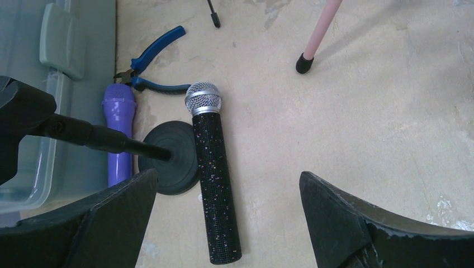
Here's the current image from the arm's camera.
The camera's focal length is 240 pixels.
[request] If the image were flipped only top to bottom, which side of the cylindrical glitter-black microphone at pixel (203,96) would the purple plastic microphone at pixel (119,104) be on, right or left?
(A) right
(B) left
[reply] B
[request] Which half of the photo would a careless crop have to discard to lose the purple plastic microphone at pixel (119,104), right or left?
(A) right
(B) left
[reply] B
